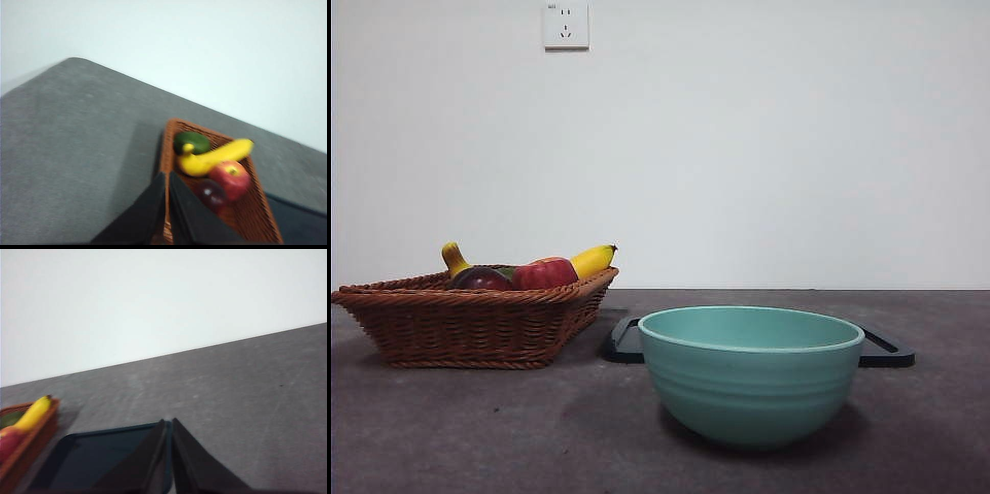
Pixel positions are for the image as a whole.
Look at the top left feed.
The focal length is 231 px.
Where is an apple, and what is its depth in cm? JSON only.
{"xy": [231, 177], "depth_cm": 39.9}
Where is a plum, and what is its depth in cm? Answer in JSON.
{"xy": [209, 194], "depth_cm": 35.1}
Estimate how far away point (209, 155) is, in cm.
46.6
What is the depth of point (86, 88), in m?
0.611
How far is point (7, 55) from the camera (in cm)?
73.6
